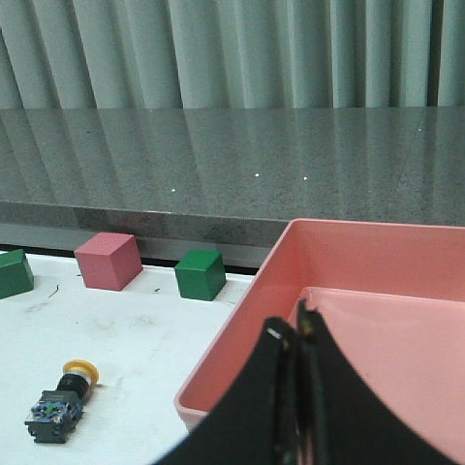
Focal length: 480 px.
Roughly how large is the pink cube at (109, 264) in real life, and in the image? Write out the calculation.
Actual size ~ 9.2 cm
Endpoints: (101, 232), (116, 289)
Size in pixels = sqrt((116 - 101)**2 + (289 - 232)**2) = 59 px
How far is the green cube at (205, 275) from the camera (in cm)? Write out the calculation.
Actual size ~ 6.7 cm
Endpoints: (175, 275), (225, 275)
Size in pixels = 225 - 175 = 50 px
Depth = focal length * actual size / size in pixels = 480 * 6.7 / 50 = 64.3 cm
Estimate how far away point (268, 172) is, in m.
0.802
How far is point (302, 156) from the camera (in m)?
0.866
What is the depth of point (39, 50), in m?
1.452
